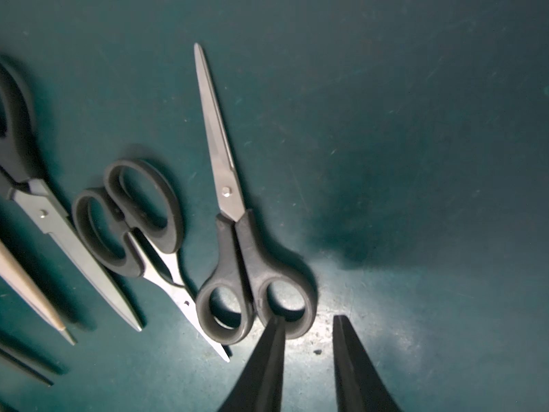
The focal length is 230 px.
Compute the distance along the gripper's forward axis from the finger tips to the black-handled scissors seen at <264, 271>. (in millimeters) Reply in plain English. The fingertips would draw even with the black-handled scissors seen at <264, 271> after a forward move of 29 mm.
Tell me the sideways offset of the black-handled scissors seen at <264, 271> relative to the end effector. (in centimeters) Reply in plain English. Relative to the jaws, the side-to-side position of the black-handled scissors seen at <264, 271> is 1.8 cm left.
